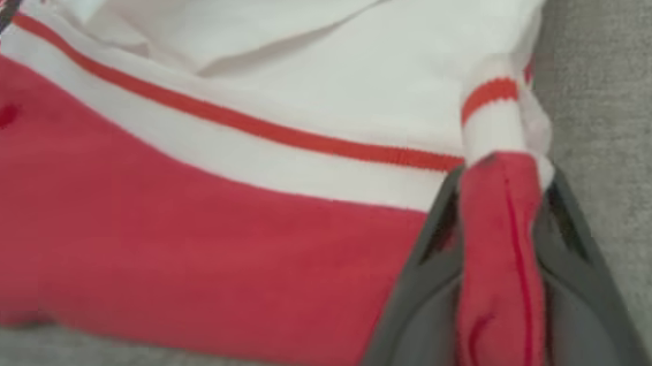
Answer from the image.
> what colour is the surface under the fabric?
grey
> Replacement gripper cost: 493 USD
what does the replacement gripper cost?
The replacement gripper costs 493 USD.
> From the camera's viewpoint, is the garment at <88, 215> closer in than the point at <310, 279>?
no
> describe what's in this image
A dark gripper is pinching a fold of red and white striped fabric lying on a grey textured surface.
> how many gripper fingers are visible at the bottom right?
two
> Seen from the camera, which is farther off, the point at <528, 291> or the point at <22, 281>?
the point at <22, 281>
